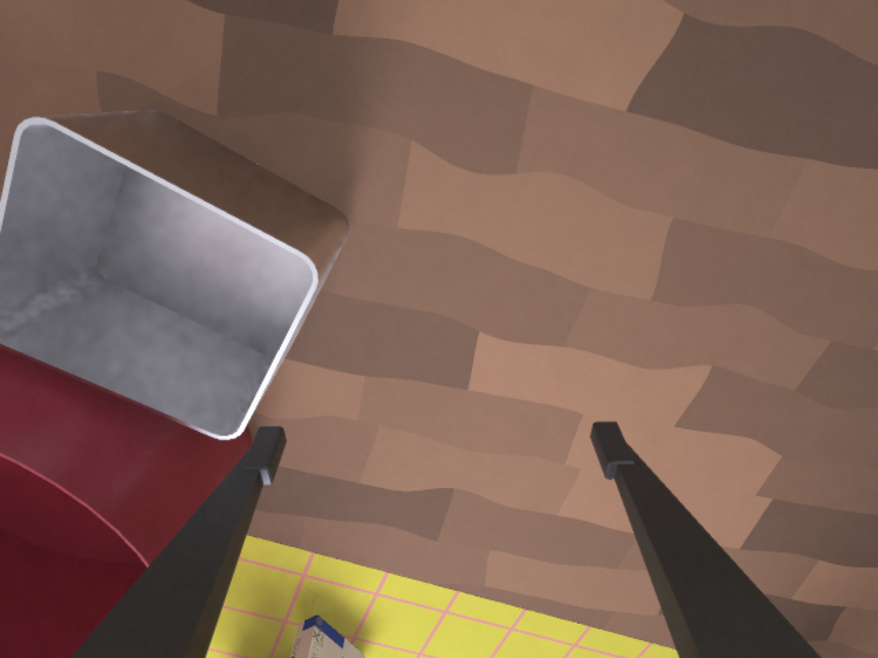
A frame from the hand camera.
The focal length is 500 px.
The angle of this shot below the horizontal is 64°.
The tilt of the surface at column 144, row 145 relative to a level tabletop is 90°.
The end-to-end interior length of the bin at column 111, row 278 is 9.4 centimetres.
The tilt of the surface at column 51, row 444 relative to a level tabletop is 89°.
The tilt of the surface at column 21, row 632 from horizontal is 87°.
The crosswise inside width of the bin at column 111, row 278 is 8.3 centimetres.
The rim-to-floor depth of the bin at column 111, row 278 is 6.5 centimetres.
